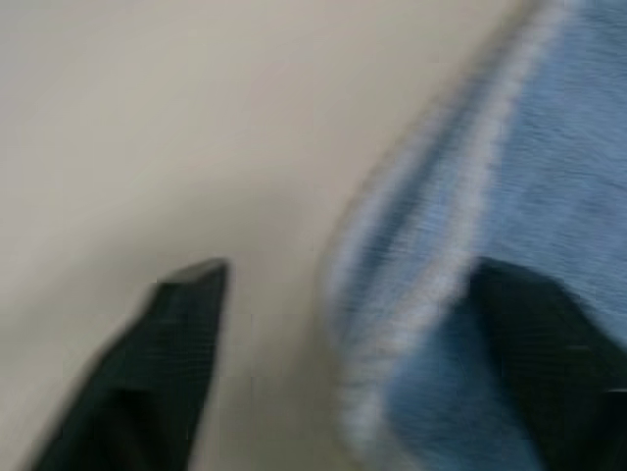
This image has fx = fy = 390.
Input: Determine whether point x=424, y=384 is positioned farther from the camera than point x=360, y=225.
Output: no
Input: How much extra distance from the camera does point x=392, y=276 have compared with point x=160, y=302?
Output: 2 centimeters
Input: Determine the distance from point x=424, y=384 to point x=540, y=235.
Output: 5 centimeters
Input: Tell me if point x=494, y=389 is nearer to the camera than 10 centimeters.
Output: yes
Input: Given 20 centimeters, is point x=569, y=161 nearer the camera than that?
Output: yes
Input: does the camera sit more than 5 centimeters from point x=540, y=235
Output: yes
